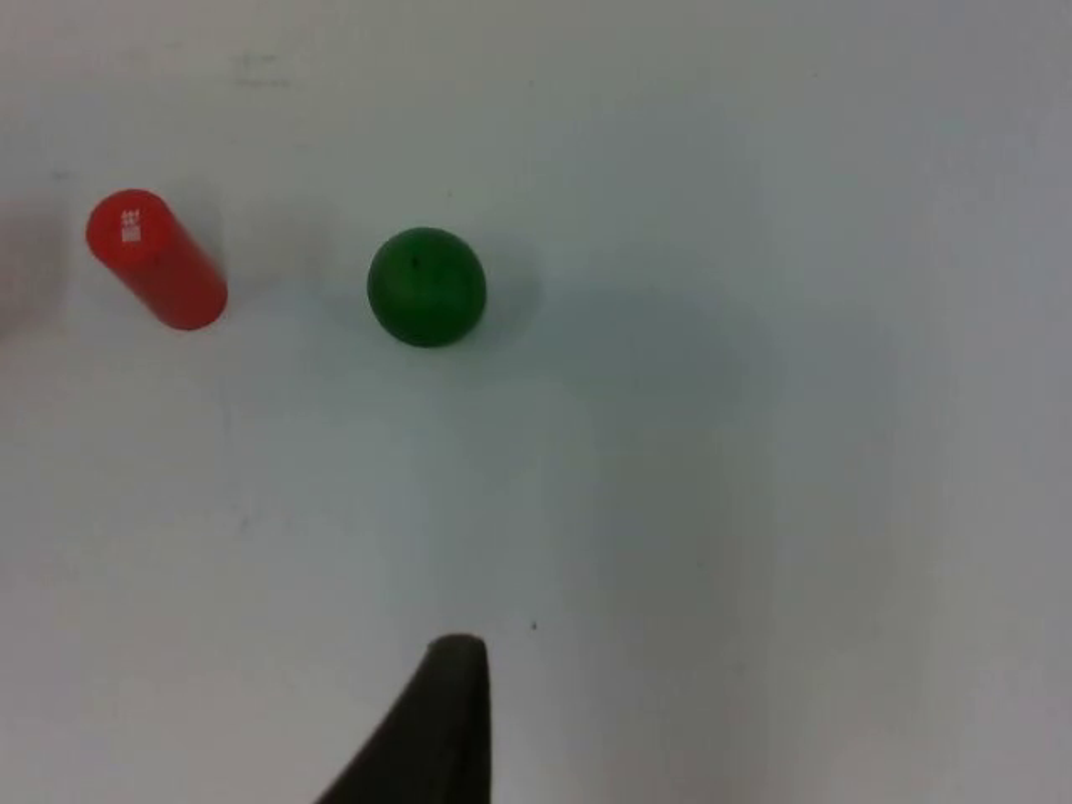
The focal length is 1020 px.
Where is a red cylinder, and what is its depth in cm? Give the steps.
Location: (136, 235)
Opposite edges: (130, 288), (185, 232)
Apparent span = √((185 - 130)² + (288 - 232)²) = 78 px
True span ≈ 2.7 cm
Depth = focal length · true span / apparent span = 1020 · 2.7 / 78 = 35.3 cm
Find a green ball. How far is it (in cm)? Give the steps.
Location: (426, 275)
Opposite edges: (367, 287), (484, 287)
Apparent span = 484 - 367 = 117 px
True span ≈ 4.3 cm
Depth = focal length · true span / apparent span = 1020 · 4.3 / 117 = 37.5 cm
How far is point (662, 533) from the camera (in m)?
0.38
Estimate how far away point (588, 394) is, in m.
0.39
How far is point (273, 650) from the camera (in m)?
0.36
